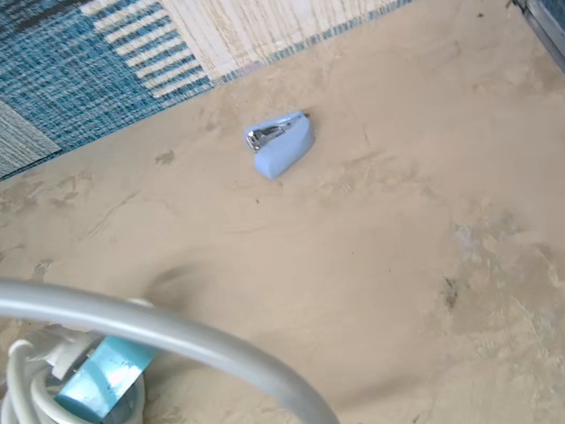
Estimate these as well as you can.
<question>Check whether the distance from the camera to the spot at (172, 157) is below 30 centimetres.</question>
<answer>No.</answer>
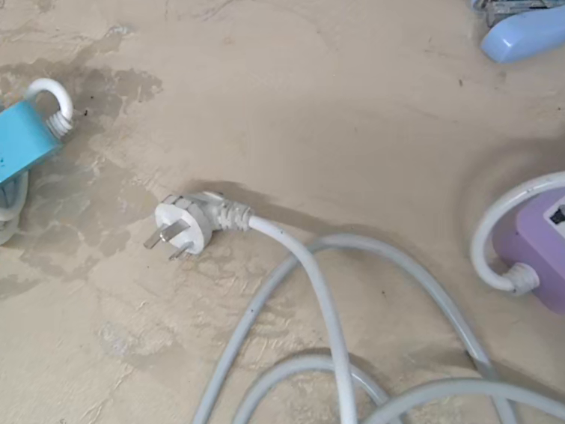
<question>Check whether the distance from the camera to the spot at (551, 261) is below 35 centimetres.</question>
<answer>Yes.</answer>
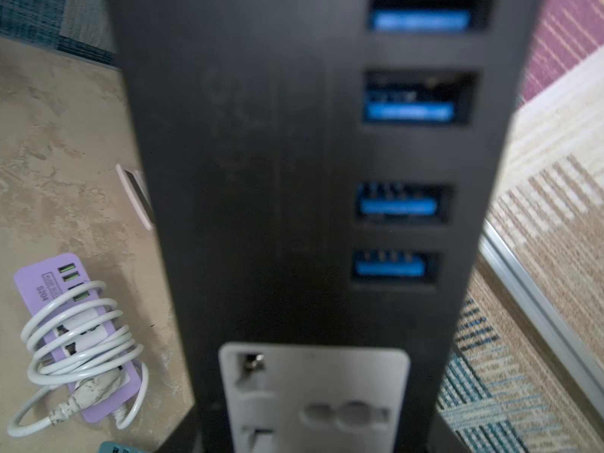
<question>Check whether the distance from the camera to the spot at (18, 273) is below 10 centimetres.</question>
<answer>No.</answer>
